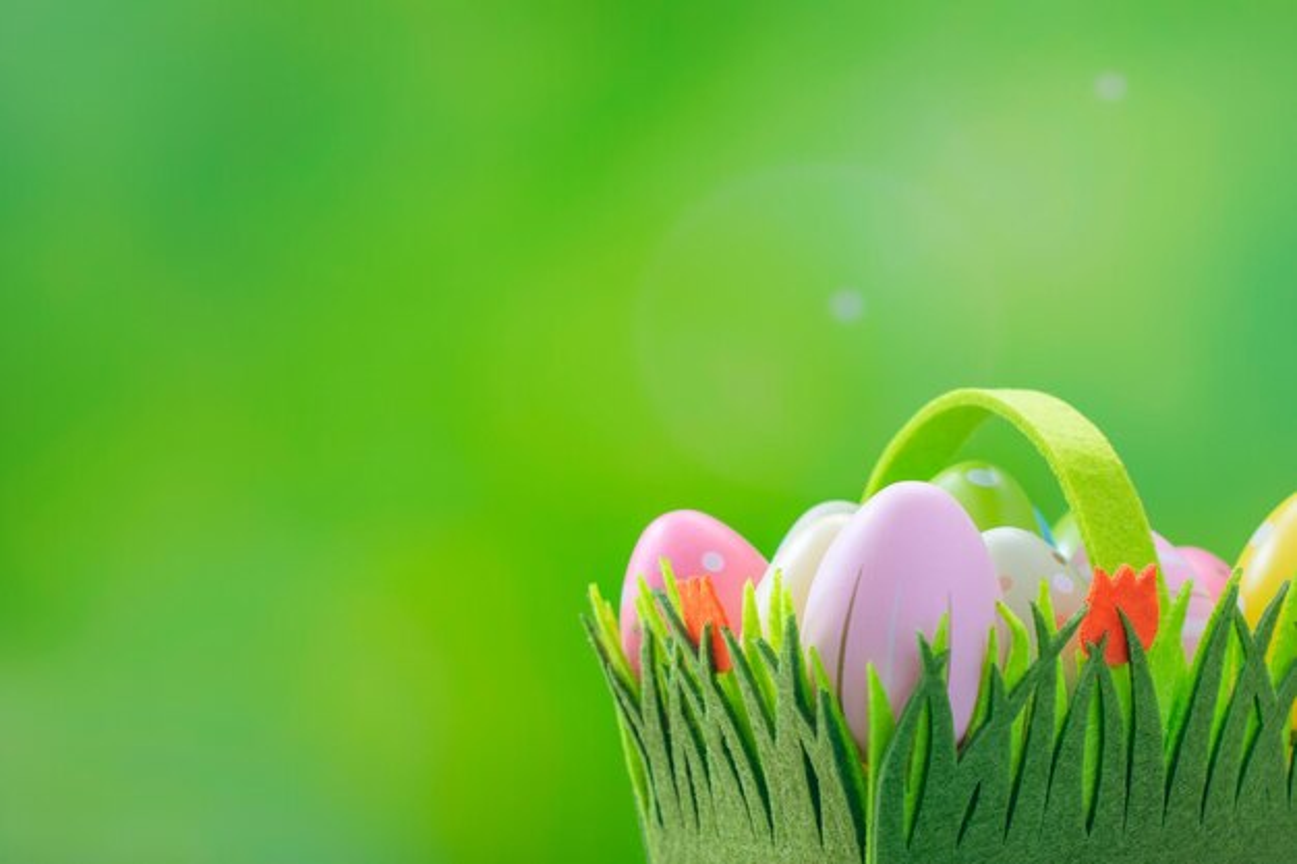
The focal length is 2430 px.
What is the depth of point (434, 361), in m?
0.747
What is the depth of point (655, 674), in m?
0.565
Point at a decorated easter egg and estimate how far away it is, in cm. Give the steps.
Location: (902, 599)
Endpoints: (862, 751), (931, 485)
Apparent size = √((931 − 862)² + (751 − 485)²) = 275 px
Real size ≈ 5.8 cm
Distance = focal length × real size / apparent size = 2430 × 5.8 / 275 = 51.3 cm
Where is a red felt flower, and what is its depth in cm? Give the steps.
Location: (1121, 601)
Endpoints: (1105, 661), (1150, 564)
Apparent size = √((1150 − 1105)² + (661 − 564)²) = 107 px
Real size ≈ 2.3 cm
Distance = focal length × real size / apparent size = 2430 × 2.3 / 107 = 52.2 cm
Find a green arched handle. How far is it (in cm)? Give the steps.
Location: (1053, 442)
Endpoints: (914, 415), (1146, 516)
Apparent size = √((1146 − 914)² + (516 − 415)²) = 253 px
Real size ≈ 5.7 cm
Distance = focal length × real size / apparent size = 2430 × 5.7 / 253 = 54.7 cm
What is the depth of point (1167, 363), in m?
0.751
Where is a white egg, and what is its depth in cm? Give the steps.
Location: (802, 556)
Endpoints: (761, 624), (838, 502)
Apparent size = √((838 − 761)² + (624 − 502)²) = 144 px
Real size ≈ 3.3 cm
Distance = focal length × real size / apparent size = 2430 × 3.3 / 144 = 55.7 cm
